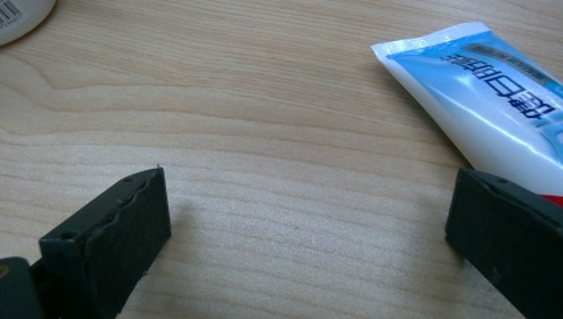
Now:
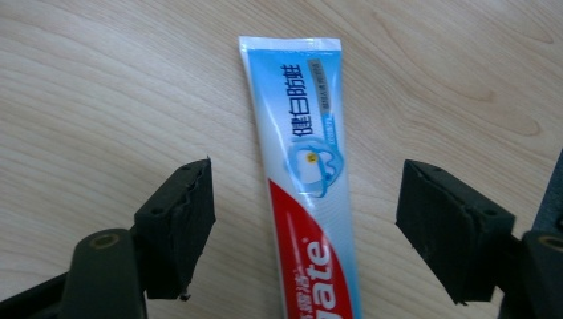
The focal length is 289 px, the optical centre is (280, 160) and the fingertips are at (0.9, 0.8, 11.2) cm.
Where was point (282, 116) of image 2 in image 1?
[491, 102]
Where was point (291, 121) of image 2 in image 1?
[510, 104]
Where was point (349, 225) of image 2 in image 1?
out of view
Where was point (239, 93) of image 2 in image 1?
[393, 113]
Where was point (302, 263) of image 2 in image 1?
out of view
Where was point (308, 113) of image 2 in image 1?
[524, 89]
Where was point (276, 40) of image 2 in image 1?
[414, 39]
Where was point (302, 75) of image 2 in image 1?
[473, 58]
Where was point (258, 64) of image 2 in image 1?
[410, 64]
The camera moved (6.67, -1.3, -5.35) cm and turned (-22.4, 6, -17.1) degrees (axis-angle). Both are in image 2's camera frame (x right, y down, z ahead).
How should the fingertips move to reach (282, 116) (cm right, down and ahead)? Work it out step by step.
Same point in image 1: (491, 102)
Lens distortion: small
Without the rotation = (491, 102) rotated by (22.4, -6, 17.1) degrees = (494, 48)
Parallax in x = 494 - 282 = 212 px
Pixels from centre = 494 - 280 = 214 px
Depth = (focal length · move right - pixels from centre · move ahead) / parallax = (289 · 6.67 - 214 · (-5.35)) / 212 = (1927.63 - (-1144.9)) / 212 = 3072.53 / 212 = 14.5 cm
Right of the camera = (x - centre x) · depth / focal length = (282 - 280) · 14.5 / 289 = 0.1 cm
Down from the camera = (y - centre y) · depth / focal length = (116 - 160) · 14.5 / 289 = -2.2 cm
Offset = (right, down, depth) - fingertips = (0.1, -2.2, 14.5) - (0.9, 0.8, 11.2) = (-0.8, -3.0, 3.3) cm
Between the fingers? no
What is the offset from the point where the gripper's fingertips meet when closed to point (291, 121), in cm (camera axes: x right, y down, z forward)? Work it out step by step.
Same point in image 1: (510, 104)
Lens distortion: small
Without the rotation = (510, 104) rotated by (22.4, -6, 17.1) degrees = (509, 57)
Parallax in x = 509 - 291 = 218 px
Pixels from centre = 509 - 280 = 229 px
Depth = (focal length · move right - pixels from centre · move ahead) / parallax = (289 · 6.67 - 229 · (-5.35)) / 218 = (1927.63 - (-1225.15)) / 218 = 3152.78 / 218 = 14.5 cm
Right of the camera = (x - centre x) · depth / focal length = (291 - 280) · 14.5 / 289 = 0.6 cm
Down from the camera = (y - centre y) · depth / focal length = (121 - 160) · 14.5 / 289 = -2.0 cm
Offset = (right, down, depth) - fingertips = (0.6, -2.0, 14.5) - (0.9, 0.8, 11.2) = (-0.3, -2.8, 3.3) cm
Between the fingers? no
